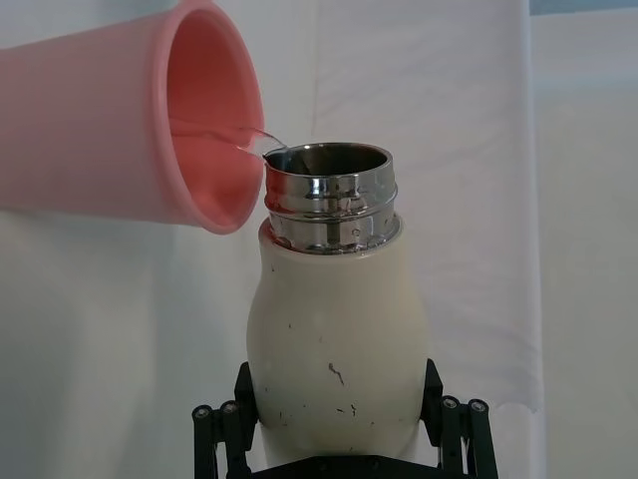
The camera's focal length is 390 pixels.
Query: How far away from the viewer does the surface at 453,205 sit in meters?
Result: 0.504 meters
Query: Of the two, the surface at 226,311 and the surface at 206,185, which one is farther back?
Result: The surface at 226,311
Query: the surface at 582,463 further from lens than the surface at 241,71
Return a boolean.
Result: True
